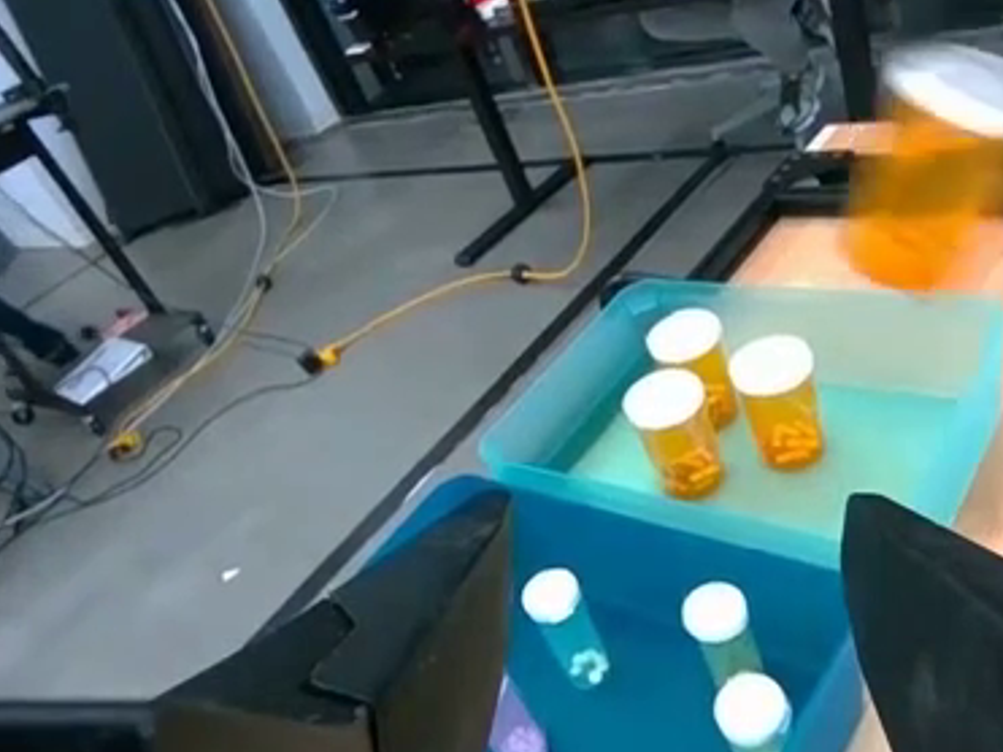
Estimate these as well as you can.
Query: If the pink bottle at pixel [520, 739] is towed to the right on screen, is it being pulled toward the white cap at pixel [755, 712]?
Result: yes
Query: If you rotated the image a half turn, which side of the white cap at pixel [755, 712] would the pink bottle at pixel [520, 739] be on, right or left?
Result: right
